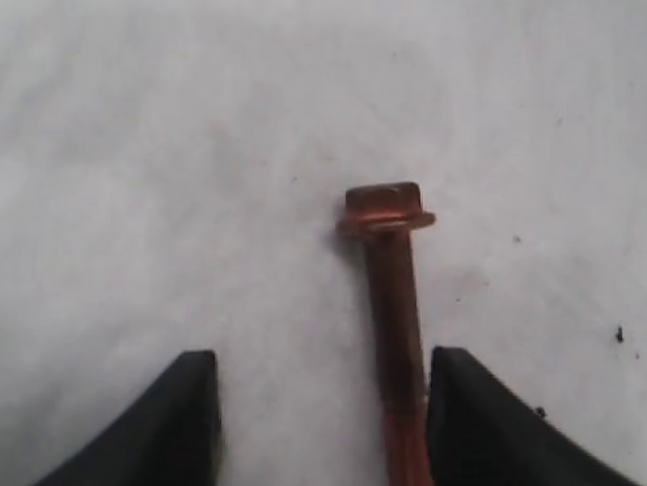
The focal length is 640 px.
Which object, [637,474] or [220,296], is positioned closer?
[220,296]

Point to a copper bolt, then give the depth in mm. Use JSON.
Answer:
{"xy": [393, 329], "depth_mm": 139}

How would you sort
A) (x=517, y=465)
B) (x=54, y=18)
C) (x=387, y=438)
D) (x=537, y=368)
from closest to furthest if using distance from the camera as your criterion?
1. (x=517, y=465)
2. (x=54, y=18)
3. (x=387, y=438)
4. (x=537, y=368)

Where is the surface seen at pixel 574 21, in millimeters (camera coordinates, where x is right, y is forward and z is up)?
(70, 181, 62)

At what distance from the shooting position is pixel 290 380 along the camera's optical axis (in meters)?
0.141

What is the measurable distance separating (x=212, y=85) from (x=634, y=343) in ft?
0.446

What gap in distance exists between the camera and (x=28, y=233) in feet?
0.395

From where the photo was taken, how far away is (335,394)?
0.478ft

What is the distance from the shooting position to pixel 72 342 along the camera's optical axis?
0.404 feet

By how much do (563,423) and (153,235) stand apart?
4.61 inches

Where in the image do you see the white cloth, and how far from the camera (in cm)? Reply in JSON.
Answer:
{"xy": [93, 131], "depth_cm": 12.6}

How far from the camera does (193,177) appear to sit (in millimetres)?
134

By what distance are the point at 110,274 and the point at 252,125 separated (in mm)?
43

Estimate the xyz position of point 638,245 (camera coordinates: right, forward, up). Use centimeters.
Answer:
(9.0, 18.8, -0.1)

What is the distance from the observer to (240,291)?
13.7cm

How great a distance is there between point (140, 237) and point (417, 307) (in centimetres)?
6.1

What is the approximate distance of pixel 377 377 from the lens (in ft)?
0.478

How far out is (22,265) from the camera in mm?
120
